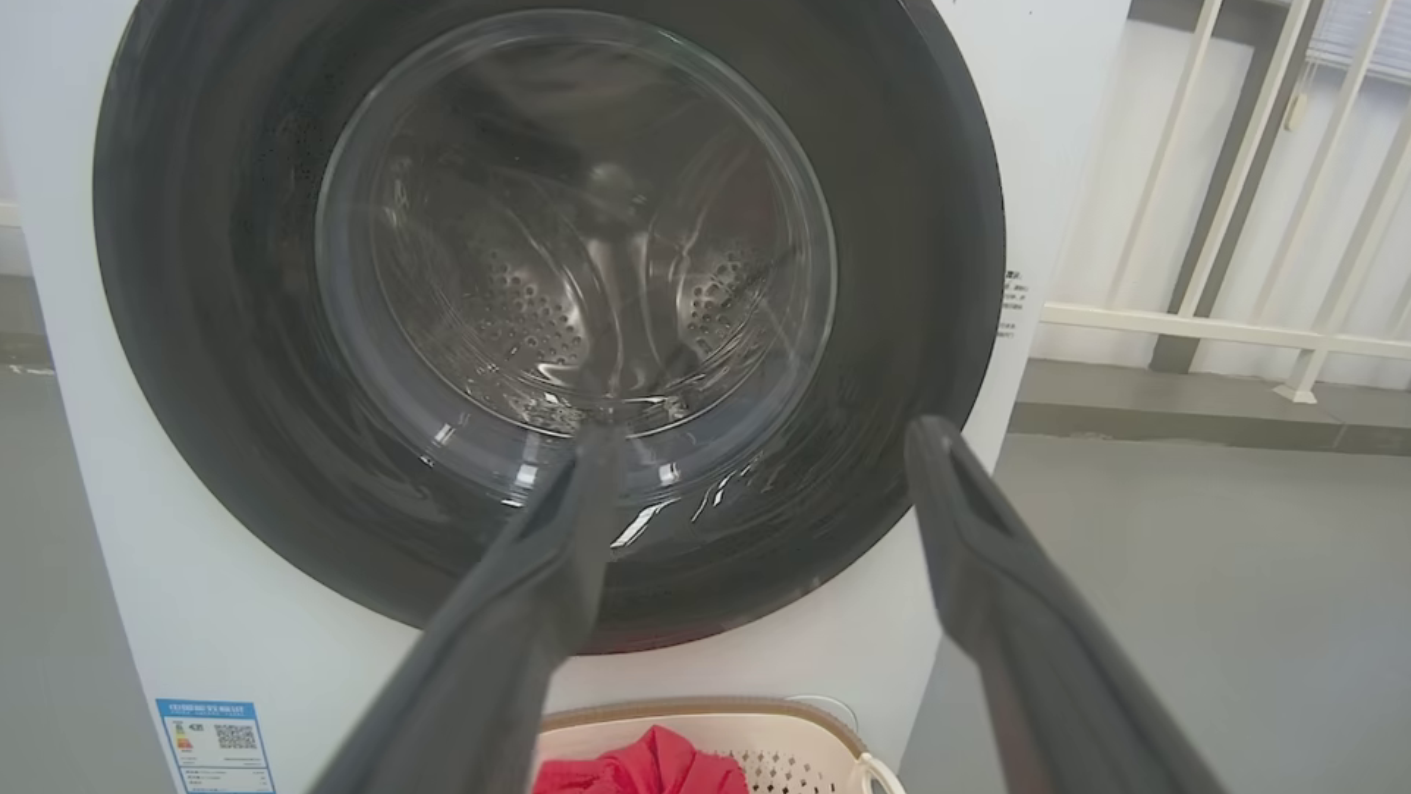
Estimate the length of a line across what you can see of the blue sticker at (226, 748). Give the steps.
True size ≈ 6.7 cm
Endpoints: (170, 748), (263, 748)
Apparent size = 263 - 170 = 93 px
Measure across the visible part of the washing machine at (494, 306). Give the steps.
True size ≈ 58.0 cm
Endpoints: (43, 306), (1039, 306)
Apparent size = 1039 - 43 = 996 px
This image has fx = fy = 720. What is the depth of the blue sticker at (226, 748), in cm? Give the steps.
Distance from the camera = focal length · true size / apparent size = 720 · 6.7 / 93 = 51.9 cm
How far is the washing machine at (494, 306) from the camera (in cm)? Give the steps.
Distance from the camera = focal length · true size / apparent size = 720 · 58.0 / 996 = 41.9 cm
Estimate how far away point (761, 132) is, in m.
0.400
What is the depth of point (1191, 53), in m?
1.351
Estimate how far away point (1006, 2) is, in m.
0.396
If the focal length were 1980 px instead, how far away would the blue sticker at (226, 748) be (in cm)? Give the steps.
Distance from the camera = focal length · true size / apparent size = 1980 · 6.7 / 93 = 142.6 cm
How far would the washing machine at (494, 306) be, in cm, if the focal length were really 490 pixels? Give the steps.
Distance from the camera = focal length · true size / apparent size = 490 · 58.0 / 996 = 28.5 cm
